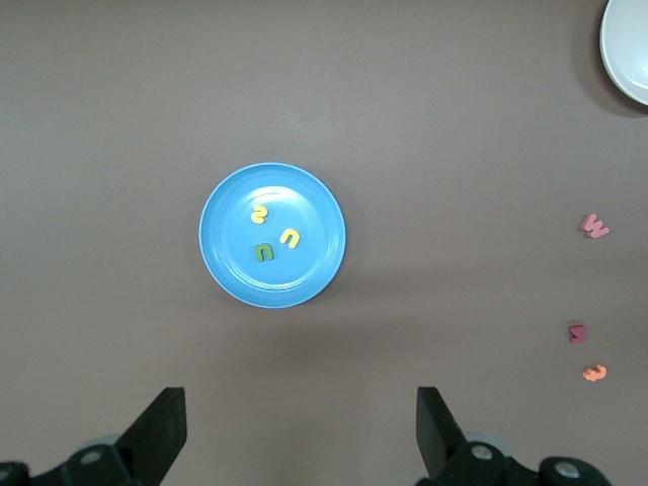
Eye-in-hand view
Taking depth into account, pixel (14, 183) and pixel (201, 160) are 0.265 metres apart.
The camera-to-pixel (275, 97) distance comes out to 0.528 metres.
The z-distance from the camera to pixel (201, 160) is 0.538 metres.
